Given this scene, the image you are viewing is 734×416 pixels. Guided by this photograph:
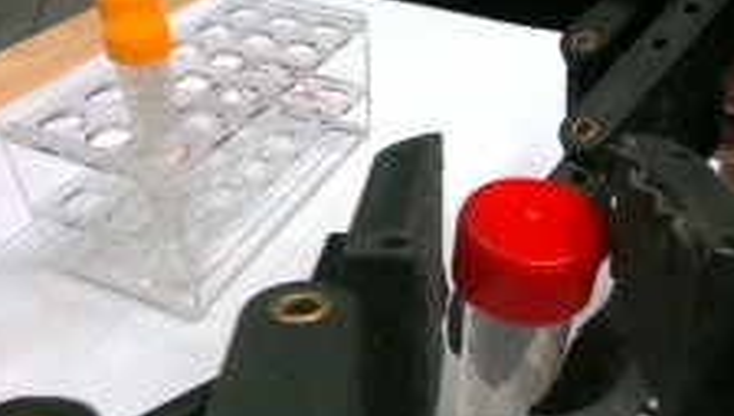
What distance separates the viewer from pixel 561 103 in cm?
42.6

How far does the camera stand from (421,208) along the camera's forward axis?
0.276 ft

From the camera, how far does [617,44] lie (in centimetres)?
14.9

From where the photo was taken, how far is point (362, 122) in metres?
0.415

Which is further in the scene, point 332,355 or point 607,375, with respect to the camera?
point 607,375

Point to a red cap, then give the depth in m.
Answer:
(529, 250), 0.094 m

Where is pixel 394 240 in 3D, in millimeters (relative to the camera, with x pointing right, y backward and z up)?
(3, -77, -3)

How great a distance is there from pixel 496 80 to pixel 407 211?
385mm

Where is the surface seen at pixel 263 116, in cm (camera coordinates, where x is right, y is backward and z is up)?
(-5.0, -36.6, 4.6)

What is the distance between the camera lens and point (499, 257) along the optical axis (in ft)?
0.309

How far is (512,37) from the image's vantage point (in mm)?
496

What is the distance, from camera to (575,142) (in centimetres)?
14.0

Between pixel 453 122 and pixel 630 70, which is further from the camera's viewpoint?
pixel 453 122

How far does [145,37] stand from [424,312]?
0.650ft

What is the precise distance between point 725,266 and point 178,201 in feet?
0.777

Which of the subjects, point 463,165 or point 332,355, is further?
point 463,165

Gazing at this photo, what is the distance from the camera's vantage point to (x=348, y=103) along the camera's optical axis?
39.3cm

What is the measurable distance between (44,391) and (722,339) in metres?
0.270
